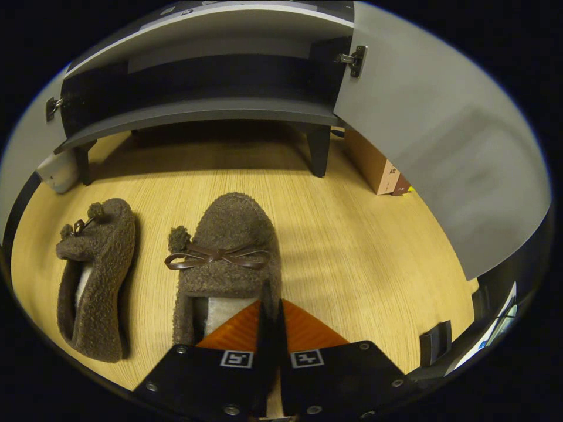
Length of the straight line joining the cardboard box seen at x=373, y=167 and the open shoe cabinet seen at x=197, y=114? I need it in centimeters. Leave out the unit. Answer: 31.3
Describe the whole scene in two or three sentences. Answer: A pair of fuzzy brown shoes with bows sits on a light wood-grain surface, one of them tipped on its side. Behind them is a dark cabinet with its pale doors swung open, and a cardboard box is partly visible on the right. A black gripper with orange fingers reaches in from the bottom, close to the upright shoe.
The spot at x=131, y=194 closer than the cardboard box seen at x=373, y=167? Answer: Yes
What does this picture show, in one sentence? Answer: A wide-angle view shows a gripper with orange fingers by a pair of fuzzy brown slip-on shoes in front of an open cabinet.
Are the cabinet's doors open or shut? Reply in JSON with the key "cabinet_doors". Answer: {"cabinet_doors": "open"}
